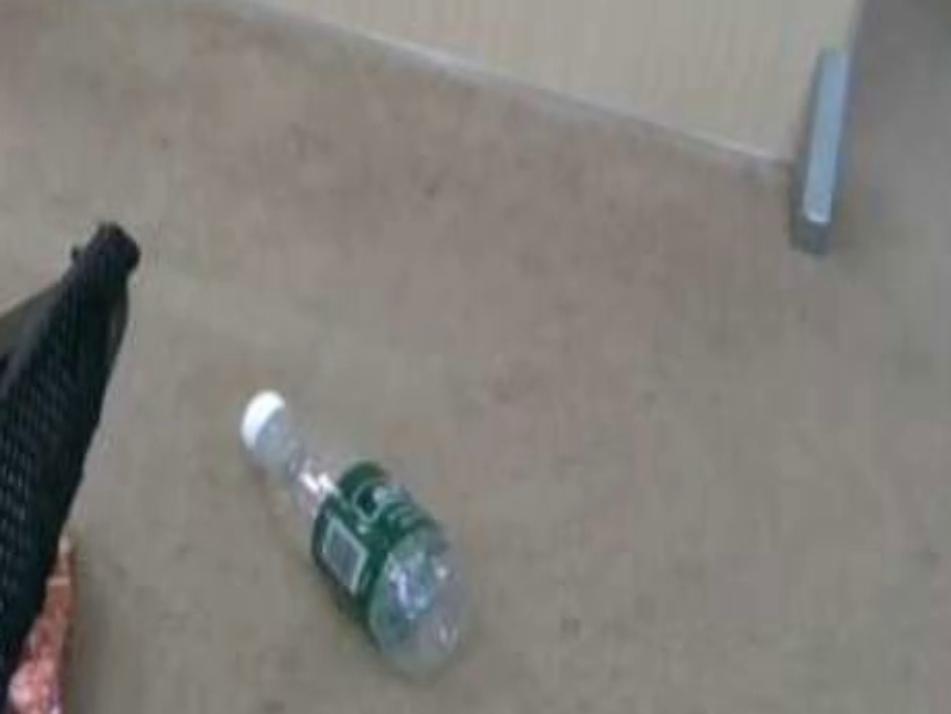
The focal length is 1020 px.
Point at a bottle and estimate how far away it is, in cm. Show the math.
Position in the image: (371, 551)
Endpoints: (310, 554), (406, 490)
Apparent size = sqrt((406 - 310)**2 + (554 - 490)**2) = 115 px
Real size ~ 6.1 cm
Distance from the camera = focal length * real size / apparent size = 1020 * 6.1 / 115 = 54.1 cm
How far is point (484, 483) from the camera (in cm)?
69.0
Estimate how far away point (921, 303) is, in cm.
97.3
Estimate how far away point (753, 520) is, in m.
0.713
